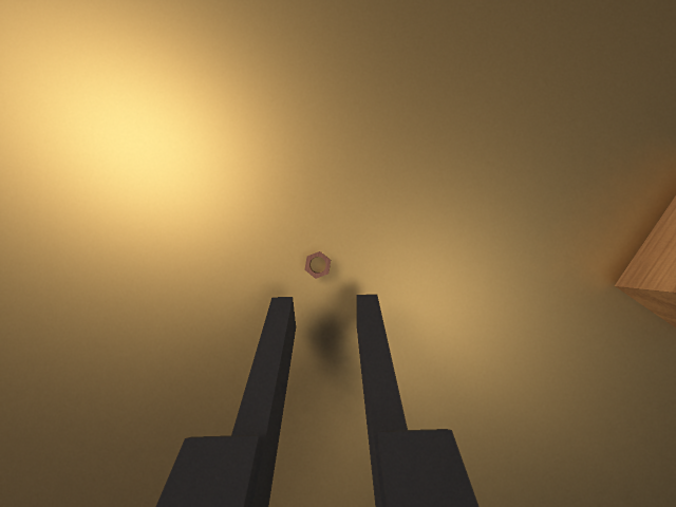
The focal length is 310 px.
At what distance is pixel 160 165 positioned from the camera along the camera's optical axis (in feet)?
0.559

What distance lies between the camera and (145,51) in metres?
0.171

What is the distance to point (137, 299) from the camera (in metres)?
0.170

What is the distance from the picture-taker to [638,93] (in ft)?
0.559

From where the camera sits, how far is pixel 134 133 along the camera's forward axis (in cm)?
17.1

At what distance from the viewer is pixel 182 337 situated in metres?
0.169

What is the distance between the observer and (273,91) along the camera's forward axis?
171mm

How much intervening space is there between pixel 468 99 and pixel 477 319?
12.2cm

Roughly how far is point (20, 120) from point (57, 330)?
11.8 cm

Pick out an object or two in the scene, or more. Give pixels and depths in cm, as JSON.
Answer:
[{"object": "nut", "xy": [310, 268], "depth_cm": 16.3}]

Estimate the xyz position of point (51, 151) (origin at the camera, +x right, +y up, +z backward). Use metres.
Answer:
(-0.159, 0.057, -0.171)

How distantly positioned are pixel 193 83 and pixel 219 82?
14mm

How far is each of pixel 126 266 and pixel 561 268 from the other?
240mm

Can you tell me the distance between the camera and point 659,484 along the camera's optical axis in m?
0.168

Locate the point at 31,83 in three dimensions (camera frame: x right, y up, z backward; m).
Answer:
(-0.171, 0.094, -0.171)
